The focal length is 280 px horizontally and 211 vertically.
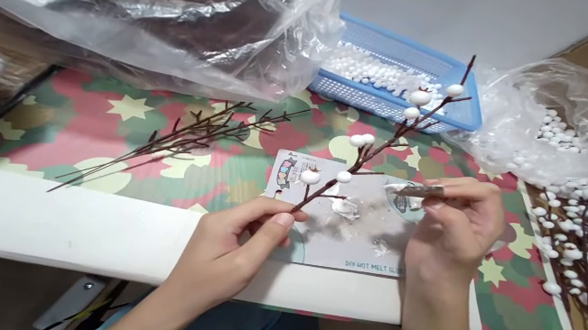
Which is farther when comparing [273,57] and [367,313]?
[367,313]

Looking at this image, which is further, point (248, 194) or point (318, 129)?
point (318, 129)

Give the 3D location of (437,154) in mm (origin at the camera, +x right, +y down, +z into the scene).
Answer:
(211, -22, 412)

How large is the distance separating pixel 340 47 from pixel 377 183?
0.28 meters

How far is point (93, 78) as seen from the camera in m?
0.29

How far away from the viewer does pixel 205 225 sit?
0.20m

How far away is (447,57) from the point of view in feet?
1.43

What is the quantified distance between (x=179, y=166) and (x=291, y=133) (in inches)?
5.27

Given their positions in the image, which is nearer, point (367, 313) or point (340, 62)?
point (367, 313)

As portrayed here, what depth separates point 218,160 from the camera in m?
0.29

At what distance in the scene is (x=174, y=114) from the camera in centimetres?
29.9

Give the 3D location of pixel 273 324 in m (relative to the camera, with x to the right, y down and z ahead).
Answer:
(-0.027, 0.269, 0.384)

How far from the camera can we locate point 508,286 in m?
0.34

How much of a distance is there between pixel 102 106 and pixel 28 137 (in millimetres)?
68

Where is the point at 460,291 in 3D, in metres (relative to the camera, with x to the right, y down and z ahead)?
(0.123, 0.123, 0.217)

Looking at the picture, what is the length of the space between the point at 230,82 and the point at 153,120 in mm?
122

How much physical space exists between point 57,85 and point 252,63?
0.20m

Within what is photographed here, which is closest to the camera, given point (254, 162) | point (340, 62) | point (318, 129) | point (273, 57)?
point (273, 57)

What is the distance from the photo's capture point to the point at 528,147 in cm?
41.5

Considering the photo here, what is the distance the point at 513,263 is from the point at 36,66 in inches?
23.73

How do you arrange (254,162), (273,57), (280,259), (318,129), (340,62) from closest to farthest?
(273,57)
(280,259)
(254,162)
(318,129)
(340,62)

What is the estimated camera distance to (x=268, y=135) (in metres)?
0.32

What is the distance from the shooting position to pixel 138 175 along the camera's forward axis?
26.1 cm
